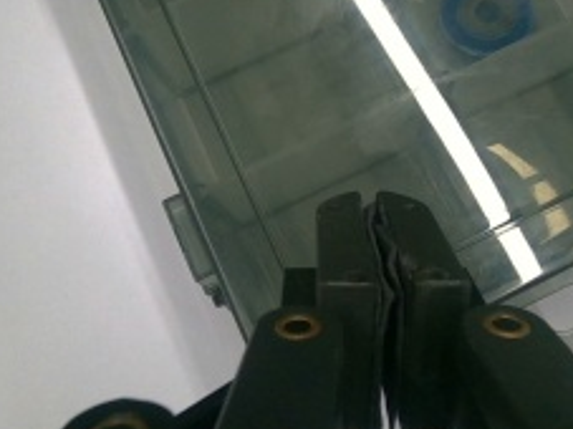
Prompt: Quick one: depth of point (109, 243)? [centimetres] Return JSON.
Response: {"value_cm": 17.4}

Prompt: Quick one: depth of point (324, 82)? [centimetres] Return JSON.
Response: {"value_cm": 17.6}

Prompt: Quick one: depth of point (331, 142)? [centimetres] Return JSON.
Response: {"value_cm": 17.1}

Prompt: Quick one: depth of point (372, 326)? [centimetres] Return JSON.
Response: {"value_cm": 7.9}

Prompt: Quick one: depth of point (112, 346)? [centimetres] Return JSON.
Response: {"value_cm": 16.7}

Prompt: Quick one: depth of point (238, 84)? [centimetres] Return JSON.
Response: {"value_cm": 17.8}

